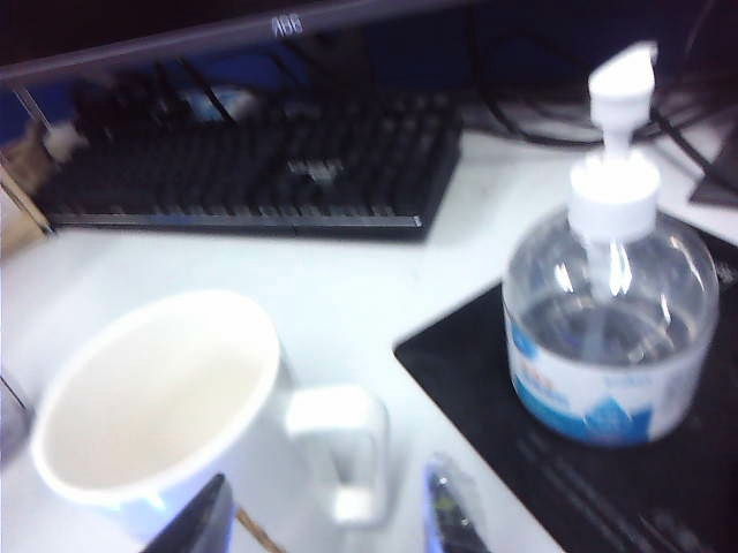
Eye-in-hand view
[request] Compare the depth of the surface at (528, 383) and the white ceramic cup at (163, 403); which is closer to the camera?
[reply] The white ceramic cup at (163, 403)
[request] Between the pump bottle at (610, 334) and the white ceramic cup at (163, 403), how far is it (inches)?
[reply] 6.9 inches
[request] What distance separates the surface at (683, 144) from the surface at (473, 149) (inches)?
[reply] 6.6 inches
[request] between the pump bottle at (610, 334) and the surface at (592, 438) which is further from camera
[reply] The surface at (592, 438)
[request] Camera-to-surface at (435, 349) range (inches)?
[reply] 12.2 inches
[request] Say the depth of the surface at (683, 144). Answer in inches.
[reply] 14.9 inches
[request] Is the surface at (473, 149) or is the surface at (307, 86) the farther one from the camera?
[reply] The surface at (307, 86)
[request] What is the distance between the camera and the surface at (72, 239) (inches)?
[reply] 20.1 inches
